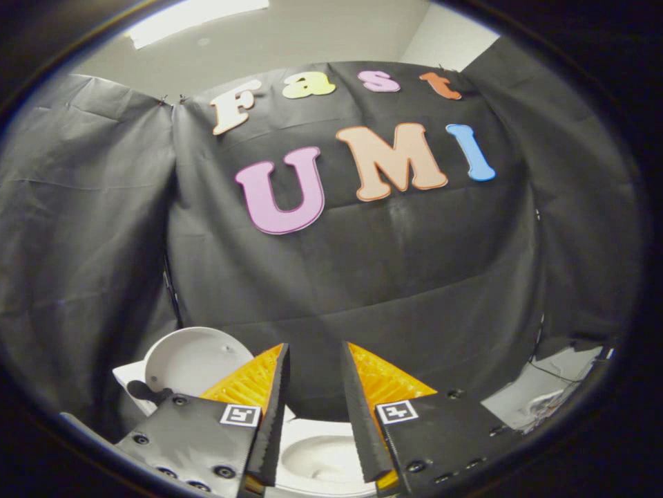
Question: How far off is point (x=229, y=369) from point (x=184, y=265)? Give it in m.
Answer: 0.476 metres

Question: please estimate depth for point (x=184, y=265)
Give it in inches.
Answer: 27.2 inches

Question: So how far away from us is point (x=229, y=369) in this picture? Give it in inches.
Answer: 16.5 inches

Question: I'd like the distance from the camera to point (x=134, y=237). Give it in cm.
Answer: 53.0 centimetres

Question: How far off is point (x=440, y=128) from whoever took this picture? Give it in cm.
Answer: 67.8 centimetres

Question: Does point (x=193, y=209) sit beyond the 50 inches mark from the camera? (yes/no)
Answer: no

